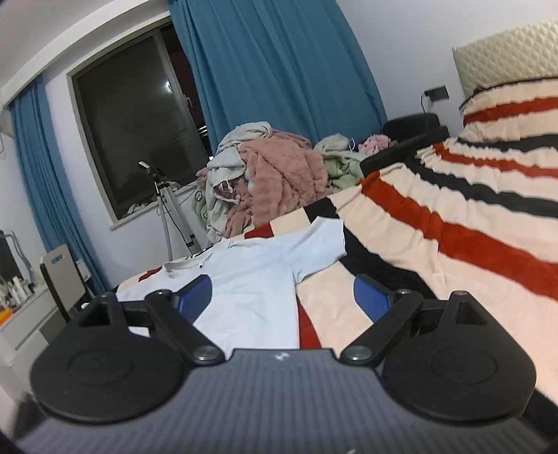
Question: Estimate the real-world distance between the point at (252, 41) and the tripod stand seen at (169, 207). Give it in feet.
Answer: 4.5 ft

Question: Does the bed seen at (453, 244) lie beyond 3.3 ft of the camera?
Answer: nope

Question: Please compute the straight-line distance between the bed seen at (453, 244) and the point at (249, 206). Give it in feet.
Answer: 3.7 ft

Question: What depth would a depth sensor at the camera report for the tripod stand seen at (169, 207)? Give it in feet.
Answer: 5.1 ft

